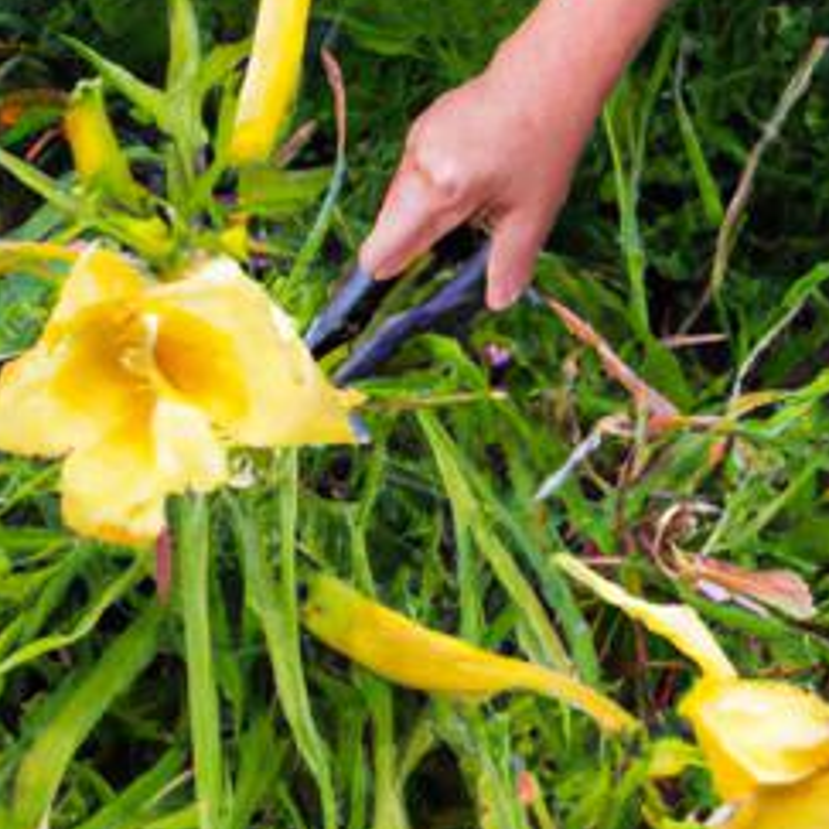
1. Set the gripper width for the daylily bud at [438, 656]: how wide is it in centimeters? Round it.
2cm
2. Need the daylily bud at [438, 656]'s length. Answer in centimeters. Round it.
11cm
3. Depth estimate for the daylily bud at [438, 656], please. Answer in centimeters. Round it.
96cm
